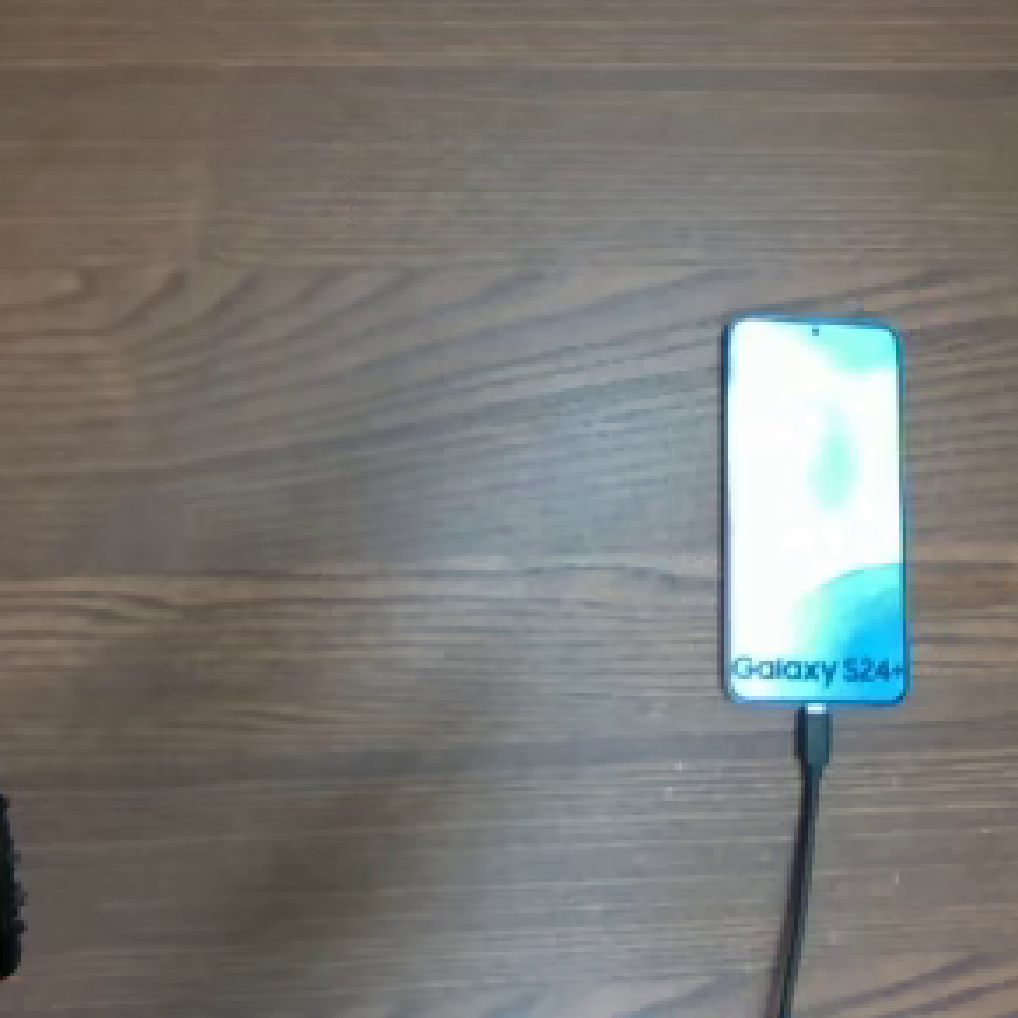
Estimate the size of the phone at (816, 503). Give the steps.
Physical span: about 15.6 cm
Endpoints: (816, 320), (816, 701)
Apparent span = 701 - 320 = 381 px
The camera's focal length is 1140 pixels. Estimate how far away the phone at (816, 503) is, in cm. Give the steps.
Distance = focal length * physical span / apparent span = 1140 * 15.6 / 381 = 46.7 cm
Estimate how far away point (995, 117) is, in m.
0.52
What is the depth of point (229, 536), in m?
0.44
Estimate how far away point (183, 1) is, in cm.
47.7
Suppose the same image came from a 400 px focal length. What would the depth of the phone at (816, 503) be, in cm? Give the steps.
Distance = focal length * physical span / apparent span = 400 * 15.6 / 381 = 16.4 cm
